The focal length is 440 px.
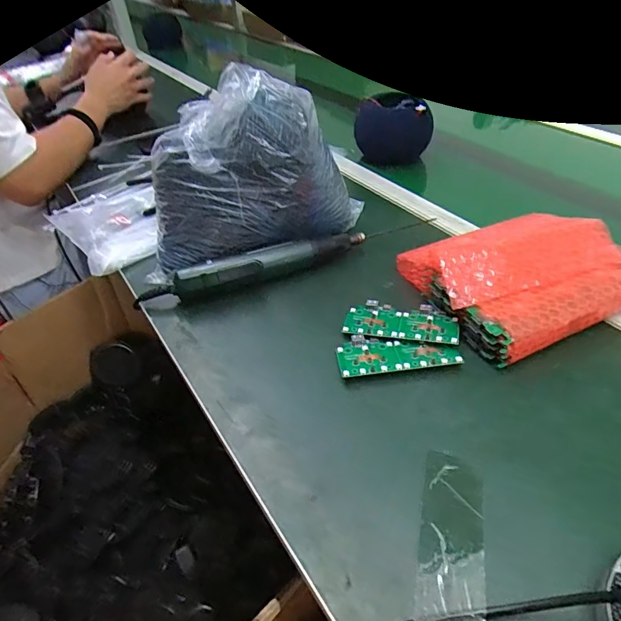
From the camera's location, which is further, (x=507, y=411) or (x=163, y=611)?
(x=163, y=611)

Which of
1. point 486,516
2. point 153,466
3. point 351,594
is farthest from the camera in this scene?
point 153,466

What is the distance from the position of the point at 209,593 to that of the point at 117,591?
14.2cm

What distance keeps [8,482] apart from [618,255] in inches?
36.58

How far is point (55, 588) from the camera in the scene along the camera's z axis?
671 millimetres

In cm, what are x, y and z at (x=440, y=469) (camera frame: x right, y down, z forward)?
(10.6, 13.0, 36.3)

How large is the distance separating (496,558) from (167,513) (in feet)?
2.06

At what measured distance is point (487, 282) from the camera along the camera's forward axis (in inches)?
17.53

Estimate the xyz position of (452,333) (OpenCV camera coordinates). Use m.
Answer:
(0.145, 0.023, 0.455)

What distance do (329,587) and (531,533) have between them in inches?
5.88

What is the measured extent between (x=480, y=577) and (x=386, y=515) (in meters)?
0.07

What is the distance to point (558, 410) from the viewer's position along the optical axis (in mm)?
399

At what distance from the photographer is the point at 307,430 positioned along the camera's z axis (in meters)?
0.40

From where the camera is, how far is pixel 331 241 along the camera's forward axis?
56.8 cm

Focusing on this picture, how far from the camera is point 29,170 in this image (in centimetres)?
74.7

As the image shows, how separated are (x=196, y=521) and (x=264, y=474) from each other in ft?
1.65

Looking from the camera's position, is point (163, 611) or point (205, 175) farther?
point (163, 611)

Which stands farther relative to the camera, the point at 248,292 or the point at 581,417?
the point at 248,292

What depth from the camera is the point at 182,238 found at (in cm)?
55.6

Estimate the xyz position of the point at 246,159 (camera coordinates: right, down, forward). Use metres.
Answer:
(-0.074, -0.174, 0.513)

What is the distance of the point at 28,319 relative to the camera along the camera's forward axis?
71.2 cm

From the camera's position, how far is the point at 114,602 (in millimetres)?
690

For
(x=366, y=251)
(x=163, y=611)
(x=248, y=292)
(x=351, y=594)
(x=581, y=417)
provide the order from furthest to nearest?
(x=163, y=611), (x=366, y=251), (x=248, y=292), (x=581, y=417), (x=351, y=594)
